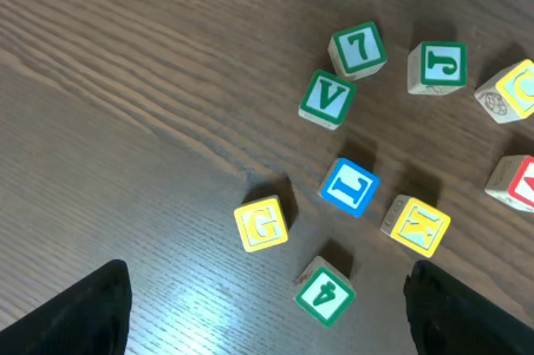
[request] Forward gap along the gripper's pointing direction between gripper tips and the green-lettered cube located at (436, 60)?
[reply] about 18.4 cm
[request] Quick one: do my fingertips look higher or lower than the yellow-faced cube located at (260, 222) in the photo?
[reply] lower
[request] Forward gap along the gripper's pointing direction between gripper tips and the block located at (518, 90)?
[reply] about 17.1 cm
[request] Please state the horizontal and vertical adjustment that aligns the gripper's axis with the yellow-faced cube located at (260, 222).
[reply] left by 0.2 cm, down by 8.4 cm
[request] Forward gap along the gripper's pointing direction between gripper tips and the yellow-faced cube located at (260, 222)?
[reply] about 13.7 cm
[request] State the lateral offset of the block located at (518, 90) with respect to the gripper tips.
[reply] right by 16.6 cm
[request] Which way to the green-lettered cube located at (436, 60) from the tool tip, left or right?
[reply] right
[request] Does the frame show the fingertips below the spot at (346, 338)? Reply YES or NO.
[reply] NO
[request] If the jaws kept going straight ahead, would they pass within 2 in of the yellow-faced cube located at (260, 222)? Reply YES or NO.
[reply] NO
